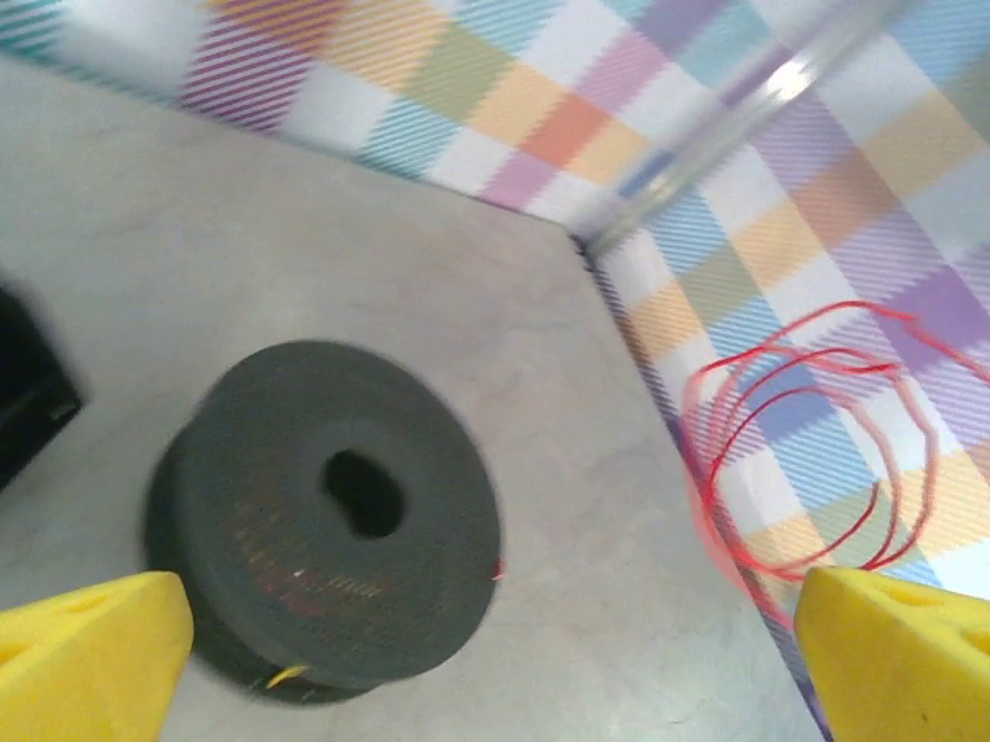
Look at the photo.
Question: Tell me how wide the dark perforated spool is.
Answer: 188 millimetres.

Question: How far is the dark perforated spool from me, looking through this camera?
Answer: 321 millimetres.

